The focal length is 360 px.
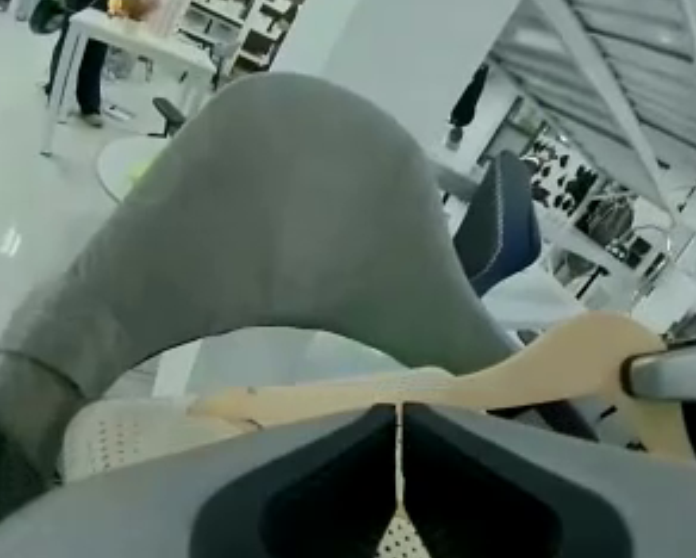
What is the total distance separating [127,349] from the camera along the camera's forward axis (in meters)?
0.263

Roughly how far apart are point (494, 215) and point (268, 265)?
373mm

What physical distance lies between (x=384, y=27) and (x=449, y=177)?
375mm

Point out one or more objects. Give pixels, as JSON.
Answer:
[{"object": "hanger", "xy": [504, 373]}]

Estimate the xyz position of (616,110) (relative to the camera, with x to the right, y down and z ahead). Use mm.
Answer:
(740, -457, 761)

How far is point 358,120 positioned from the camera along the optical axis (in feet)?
1.144

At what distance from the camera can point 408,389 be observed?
19.8cm

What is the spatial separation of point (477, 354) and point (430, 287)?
0.103 metres

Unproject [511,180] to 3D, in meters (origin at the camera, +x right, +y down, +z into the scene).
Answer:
(0.335, -0.201, 0.672)

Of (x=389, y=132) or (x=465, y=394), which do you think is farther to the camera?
(x=389, y=132)

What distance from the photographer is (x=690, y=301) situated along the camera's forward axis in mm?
3222

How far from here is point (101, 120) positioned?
2303 mm

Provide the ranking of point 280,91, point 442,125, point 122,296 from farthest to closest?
point 442,125 > point 280,91 > point 122,296

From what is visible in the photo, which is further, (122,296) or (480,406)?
(122,296)

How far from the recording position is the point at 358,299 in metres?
0.435

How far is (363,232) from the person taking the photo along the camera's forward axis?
40.1 centimetres

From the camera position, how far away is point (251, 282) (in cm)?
36.5

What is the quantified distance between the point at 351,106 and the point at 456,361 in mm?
324
